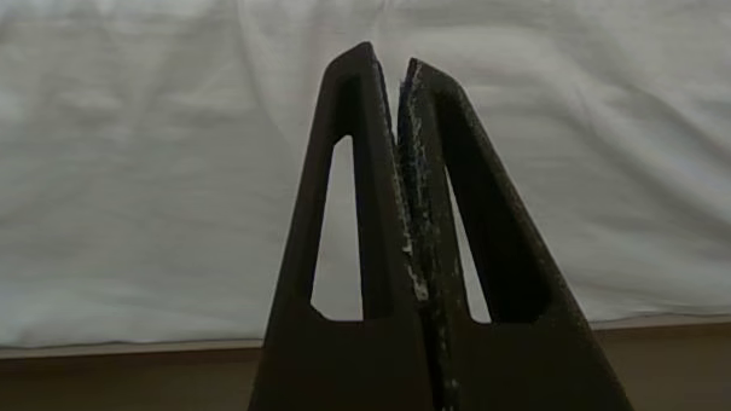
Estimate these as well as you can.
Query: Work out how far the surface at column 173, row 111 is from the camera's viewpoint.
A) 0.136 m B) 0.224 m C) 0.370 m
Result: C)
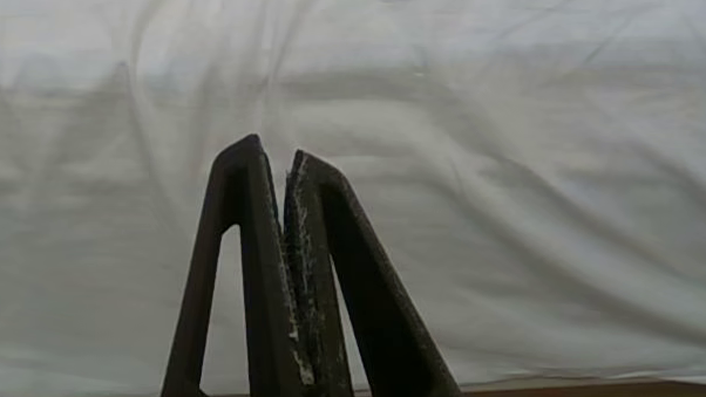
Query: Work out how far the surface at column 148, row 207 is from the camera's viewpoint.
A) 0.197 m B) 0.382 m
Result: B)
